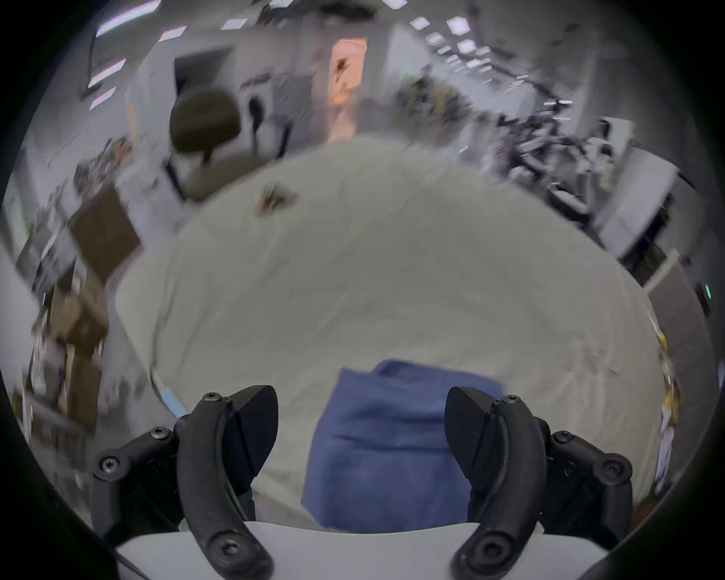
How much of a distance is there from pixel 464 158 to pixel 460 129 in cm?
284.3

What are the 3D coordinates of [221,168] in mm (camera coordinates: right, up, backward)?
(-702, 610, -807)

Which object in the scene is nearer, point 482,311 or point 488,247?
point 482,311

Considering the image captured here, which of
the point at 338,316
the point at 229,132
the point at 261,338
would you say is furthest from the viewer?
the point at 229,132

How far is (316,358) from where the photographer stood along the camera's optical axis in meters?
0.245

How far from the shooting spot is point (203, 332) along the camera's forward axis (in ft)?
0.775

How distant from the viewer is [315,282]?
0.314m

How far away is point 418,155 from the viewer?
735mm

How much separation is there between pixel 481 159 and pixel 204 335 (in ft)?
13.773

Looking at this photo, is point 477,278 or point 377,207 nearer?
point 477,278

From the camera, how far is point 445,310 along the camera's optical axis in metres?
0.308

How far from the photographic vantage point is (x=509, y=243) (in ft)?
1.433

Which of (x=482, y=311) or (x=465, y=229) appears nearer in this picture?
(x=482, y=311)

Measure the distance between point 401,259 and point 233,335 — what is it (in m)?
0.284

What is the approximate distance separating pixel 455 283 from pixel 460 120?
6.335 metres

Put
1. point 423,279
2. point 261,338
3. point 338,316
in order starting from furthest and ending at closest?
1. point 423,279
2. point 338,316
3. point 261,338

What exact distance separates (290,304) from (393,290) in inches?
5.98

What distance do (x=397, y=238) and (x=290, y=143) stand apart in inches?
89.01

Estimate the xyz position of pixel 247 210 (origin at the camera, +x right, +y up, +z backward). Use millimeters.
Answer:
(-251, 174, -403)

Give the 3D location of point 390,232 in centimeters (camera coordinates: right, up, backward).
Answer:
(5.3, 11.3, -40.2)

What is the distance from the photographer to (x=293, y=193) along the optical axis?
462 millimetres

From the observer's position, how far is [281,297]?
290 mm

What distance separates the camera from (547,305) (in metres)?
0.337
